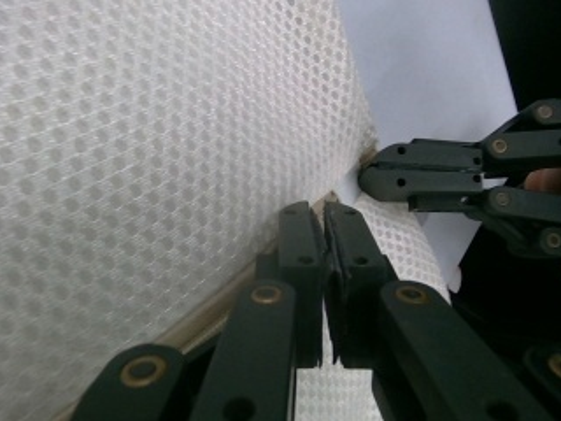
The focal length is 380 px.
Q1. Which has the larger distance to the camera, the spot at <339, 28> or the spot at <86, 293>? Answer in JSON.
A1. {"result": "spot at <339, 28>"}

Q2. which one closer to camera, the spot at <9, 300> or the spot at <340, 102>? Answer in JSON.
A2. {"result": "spot at <9, 300>"}

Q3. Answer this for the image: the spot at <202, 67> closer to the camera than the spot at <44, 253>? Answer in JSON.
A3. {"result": false}

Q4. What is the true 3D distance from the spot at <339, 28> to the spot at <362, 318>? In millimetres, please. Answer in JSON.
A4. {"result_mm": 100}

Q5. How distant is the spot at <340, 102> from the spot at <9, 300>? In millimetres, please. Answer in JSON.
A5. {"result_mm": 112}

